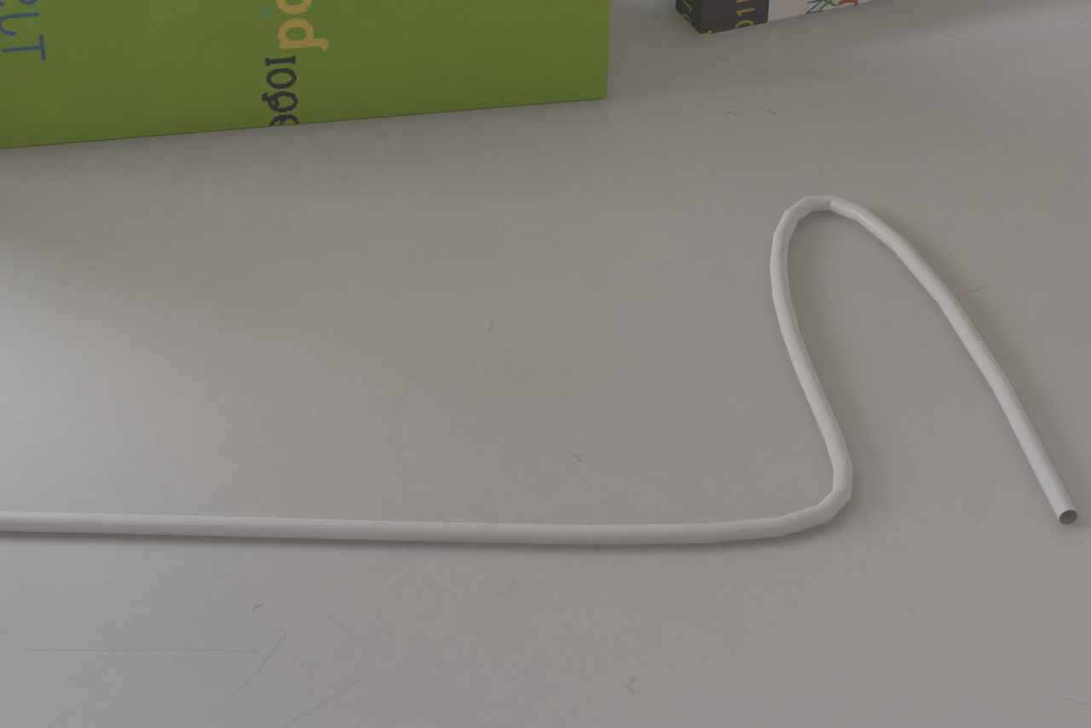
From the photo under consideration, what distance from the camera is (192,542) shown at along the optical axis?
1.314 ft

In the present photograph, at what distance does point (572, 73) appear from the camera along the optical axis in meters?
0.515

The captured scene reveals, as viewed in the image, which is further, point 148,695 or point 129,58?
point 129,58

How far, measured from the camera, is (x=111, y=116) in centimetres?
50.0

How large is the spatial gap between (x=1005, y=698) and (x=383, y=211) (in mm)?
173

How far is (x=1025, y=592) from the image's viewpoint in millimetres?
393

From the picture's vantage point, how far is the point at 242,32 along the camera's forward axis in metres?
0.494

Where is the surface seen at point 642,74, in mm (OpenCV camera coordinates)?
(21, -64, 530)

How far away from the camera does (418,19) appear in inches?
19.69

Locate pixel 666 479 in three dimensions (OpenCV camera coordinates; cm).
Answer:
(2.1, 2.0, 41.6)

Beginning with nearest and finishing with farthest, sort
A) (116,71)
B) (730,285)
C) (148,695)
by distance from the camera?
(148,695), (730,285), (116,71)

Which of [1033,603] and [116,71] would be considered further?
[116,71]

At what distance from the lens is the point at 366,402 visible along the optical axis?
43.2 cm

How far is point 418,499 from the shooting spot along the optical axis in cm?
41.0

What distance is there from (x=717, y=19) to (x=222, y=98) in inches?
4.60

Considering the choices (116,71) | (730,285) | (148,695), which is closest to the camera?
(148,695)

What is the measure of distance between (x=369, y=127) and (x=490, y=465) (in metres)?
0.118

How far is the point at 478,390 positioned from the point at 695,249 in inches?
2.49

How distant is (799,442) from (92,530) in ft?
0.408

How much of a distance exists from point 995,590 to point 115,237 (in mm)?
190

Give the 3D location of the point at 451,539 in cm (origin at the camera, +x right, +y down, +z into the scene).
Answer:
(-1.6, 2.9, 40.0)

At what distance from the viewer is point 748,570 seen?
397mm

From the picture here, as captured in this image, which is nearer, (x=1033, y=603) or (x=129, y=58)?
(x=1033, y=603)
